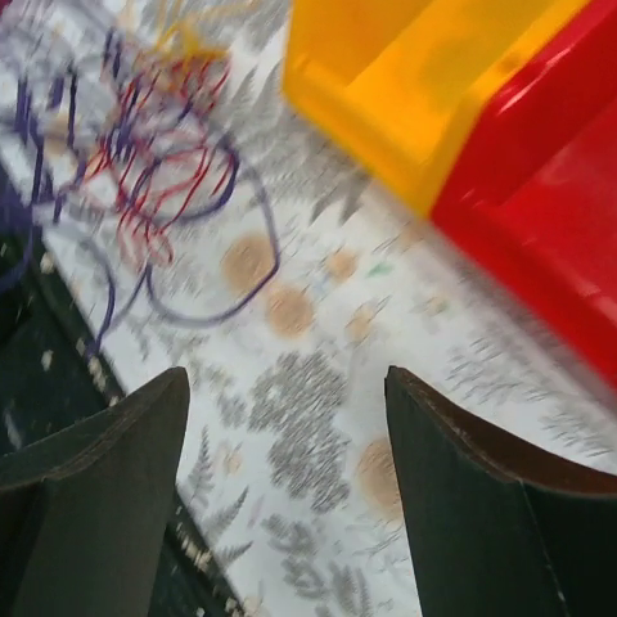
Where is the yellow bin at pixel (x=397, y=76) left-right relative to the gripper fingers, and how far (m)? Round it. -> 0.06 m to the right
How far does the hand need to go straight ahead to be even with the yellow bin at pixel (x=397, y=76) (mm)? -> 214 mm
